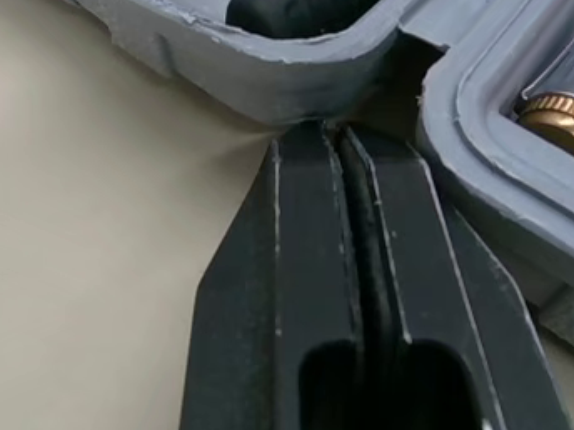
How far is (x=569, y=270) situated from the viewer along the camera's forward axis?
2.89 inches

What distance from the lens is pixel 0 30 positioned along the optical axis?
11.5 centimetres

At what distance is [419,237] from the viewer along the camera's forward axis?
0.212 feet

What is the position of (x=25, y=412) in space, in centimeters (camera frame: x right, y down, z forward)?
(-3.4, 2.6, 8.7)

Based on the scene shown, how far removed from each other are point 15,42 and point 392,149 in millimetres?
74

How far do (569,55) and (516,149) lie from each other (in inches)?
1.17

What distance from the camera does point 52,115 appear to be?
0.11 m

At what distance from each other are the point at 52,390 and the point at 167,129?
44mm

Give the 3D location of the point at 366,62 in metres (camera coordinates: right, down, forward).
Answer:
(0.011, -0.021, 0.086)

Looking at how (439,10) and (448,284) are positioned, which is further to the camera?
(439,10)

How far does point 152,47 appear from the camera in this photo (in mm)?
100

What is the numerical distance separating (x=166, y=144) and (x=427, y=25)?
46mm

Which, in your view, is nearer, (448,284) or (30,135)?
(448,284)

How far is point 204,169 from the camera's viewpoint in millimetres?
104

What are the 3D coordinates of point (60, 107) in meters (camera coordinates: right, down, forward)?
(-0.038, -0.018, 0.108)

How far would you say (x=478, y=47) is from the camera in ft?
0.28

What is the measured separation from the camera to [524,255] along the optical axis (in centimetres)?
7.7

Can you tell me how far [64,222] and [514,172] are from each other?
0.07 metres

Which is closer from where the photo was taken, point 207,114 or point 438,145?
point 438,145

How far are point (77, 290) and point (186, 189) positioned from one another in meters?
0.02

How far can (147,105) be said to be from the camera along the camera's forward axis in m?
0.11
